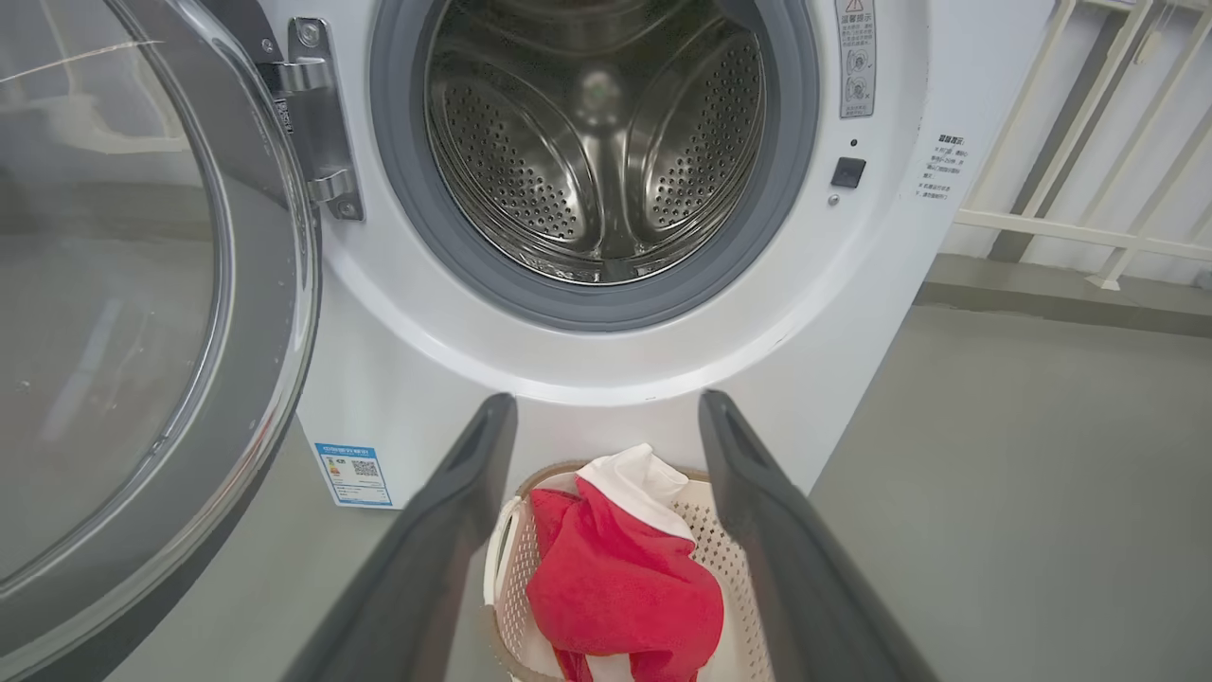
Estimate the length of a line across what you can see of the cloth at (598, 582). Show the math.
Physical size ≈ 16.5 cm
Opposite edges: (531, 603), (689, 556)
Size in pixels = √((689 − 531)² + (603 − 556)²) = 165 px
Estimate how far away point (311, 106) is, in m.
0.33
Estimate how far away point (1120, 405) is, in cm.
94.1
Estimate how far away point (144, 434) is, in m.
0.25
